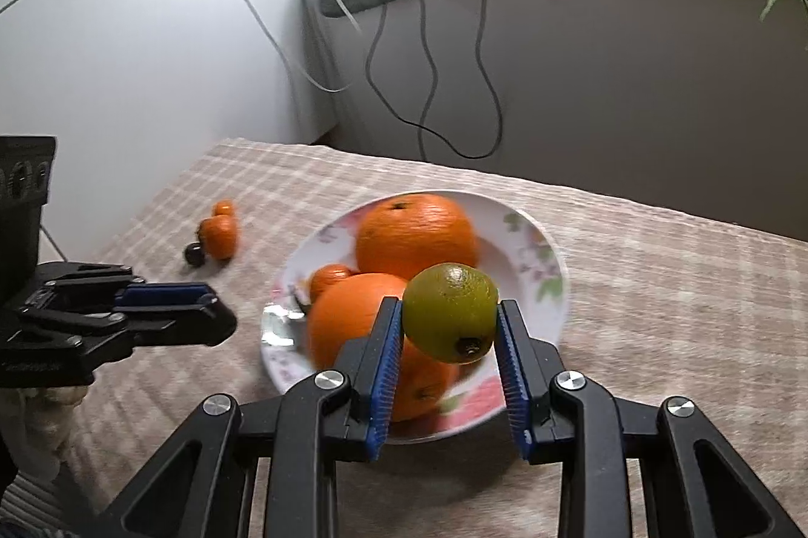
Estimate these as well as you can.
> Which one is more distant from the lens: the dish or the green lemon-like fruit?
dish
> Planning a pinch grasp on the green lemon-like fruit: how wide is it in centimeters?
2.9
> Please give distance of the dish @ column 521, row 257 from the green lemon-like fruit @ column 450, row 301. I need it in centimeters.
12.2
